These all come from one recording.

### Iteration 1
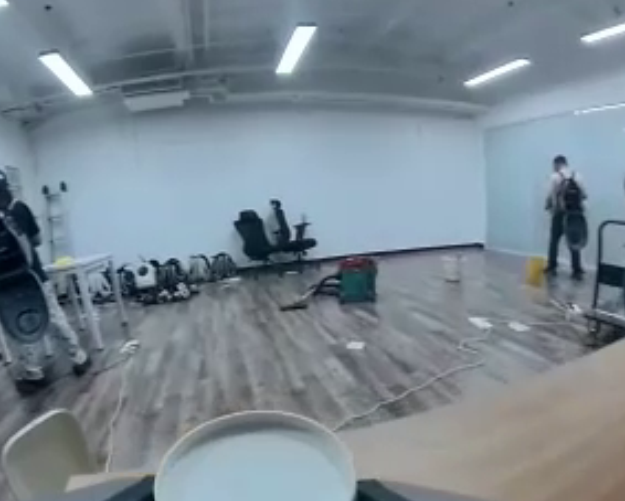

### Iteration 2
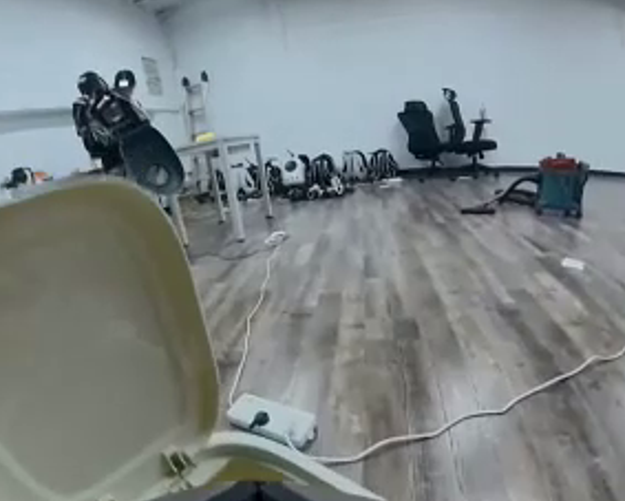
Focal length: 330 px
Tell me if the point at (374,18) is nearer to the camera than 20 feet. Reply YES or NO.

YES

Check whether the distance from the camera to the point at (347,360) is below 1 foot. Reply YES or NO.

NO

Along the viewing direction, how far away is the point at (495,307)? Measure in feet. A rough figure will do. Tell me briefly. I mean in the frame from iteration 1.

Depth: 9 feet.

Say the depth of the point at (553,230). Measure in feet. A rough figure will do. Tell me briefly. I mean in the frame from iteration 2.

Around 7 feet.

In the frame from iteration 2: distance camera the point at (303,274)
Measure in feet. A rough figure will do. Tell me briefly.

Its depth is about 6 feet.

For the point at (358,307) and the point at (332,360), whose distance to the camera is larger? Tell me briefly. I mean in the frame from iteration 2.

It would be the point at (358,307).

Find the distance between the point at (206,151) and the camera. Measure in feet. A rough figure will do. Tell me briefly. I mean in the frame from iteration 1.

Roughly 17 feet.

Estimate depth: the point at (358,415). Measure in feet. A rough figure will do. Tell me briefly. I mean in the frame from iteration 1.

It's 5 feet away.

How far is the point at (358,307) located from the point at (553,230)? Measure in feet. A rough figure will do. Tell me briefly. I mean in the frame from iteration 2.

Straight line: 5 feet.

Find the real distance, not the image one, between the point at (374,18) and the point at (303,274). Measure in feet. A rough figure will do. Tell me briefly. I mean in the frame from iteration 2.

Estimated: 14 feet.

